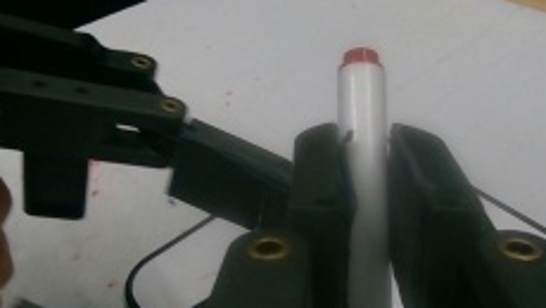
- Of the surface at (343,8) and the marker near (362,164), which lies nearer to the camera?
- The marker near (362,164).
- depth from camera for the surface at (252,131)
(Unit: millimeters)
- Around 321 mm.
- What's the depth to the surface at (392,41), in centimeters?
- Around 38.0 cm.
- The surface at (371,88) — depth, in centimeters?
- Around 10.2 cm.
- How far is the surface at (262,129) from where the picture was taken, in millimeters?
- Around 321 mm.
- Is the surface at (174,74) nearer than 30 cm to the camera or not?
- Nope.
